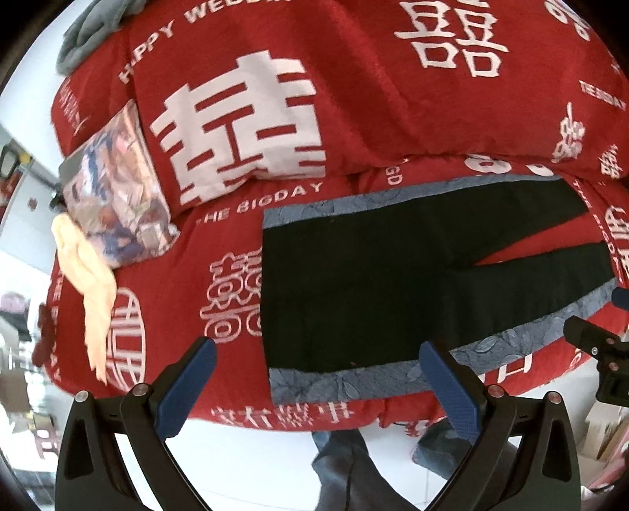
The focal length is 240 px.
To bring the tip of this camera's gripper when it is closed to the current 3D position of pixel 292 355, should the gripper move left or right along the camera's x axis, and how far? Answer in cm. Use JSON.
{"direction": "left", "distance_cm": 3.6}

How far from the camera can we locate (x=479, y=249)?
34.5 cm

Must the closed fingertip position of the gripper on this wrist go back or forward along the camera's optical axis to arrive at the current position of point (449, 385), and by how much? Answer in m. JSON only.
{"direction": "back", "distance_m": 0.053}

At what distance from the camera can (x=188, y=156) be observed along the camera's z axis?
423 mm

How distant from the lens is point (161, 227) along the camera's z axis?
460 millimetres

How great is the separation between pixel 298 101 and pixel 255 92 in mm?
81

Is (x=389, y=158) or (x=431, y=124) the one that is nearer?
(x=431, y=124)

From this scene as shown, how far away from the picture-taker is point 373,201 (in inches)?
17.32

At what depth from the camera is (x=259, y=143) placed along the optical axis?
0.414 meters

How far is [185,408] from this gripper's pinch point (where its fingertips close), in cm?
8.0

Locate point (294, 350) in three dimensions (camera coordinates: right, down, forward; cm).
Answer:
(-3.2, 12.6, 34.9)

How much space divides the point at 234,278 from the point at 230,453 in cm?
77.3

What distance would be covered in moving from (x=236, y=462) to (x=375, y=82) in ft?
3.996

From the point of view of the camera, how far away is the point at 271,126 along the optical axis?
1.294ft

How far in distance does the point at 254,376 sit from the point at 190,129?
485 millimetres

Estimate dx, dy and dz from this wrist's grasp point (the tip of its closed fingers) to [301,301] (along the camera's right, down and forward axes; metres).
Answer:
(-0.022, 0.019, 0.245)

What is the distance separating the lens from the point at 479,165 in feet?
1.435

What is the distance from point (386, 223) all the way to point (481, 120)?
0.323 metres

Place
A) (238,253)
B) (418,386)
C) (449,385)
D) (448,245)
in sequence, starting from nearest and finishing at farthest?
(449,385) → (418,386) → (448,245) → (238,253)

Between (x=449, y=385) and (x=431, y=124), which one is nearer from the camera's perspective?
(x=449, y=385)

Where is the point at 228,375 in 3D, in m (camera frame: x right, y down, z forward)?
(-0.149, 0.184, 0.364)

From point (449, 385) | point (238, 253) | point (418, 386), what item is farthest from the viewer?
point (238, 253)

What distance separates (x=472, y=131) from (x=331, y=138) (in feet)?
1.006

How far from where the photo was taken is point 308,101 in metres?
0.360

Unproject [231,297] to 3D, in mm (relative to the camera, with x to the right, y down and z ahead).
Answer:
(-150, 53, 409)

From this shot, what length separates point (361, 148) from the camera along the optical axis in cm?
43.8

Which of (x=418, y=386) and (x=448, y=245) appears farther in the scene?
(x=448, y=245)
